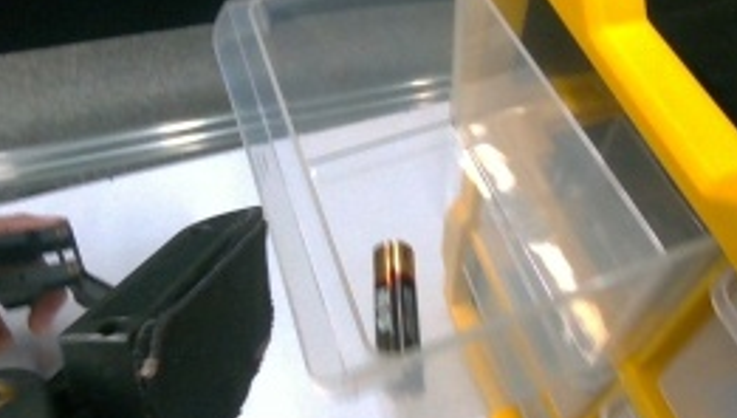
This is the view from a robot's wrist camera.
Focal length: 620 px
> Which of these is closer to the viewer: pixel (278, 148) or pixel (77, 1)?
Pixel (278, 148).
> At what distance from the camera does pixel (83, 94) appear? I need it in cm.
~150.0 cm.
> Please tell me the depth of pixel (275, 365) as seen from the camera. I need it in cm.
~42.5 cm.
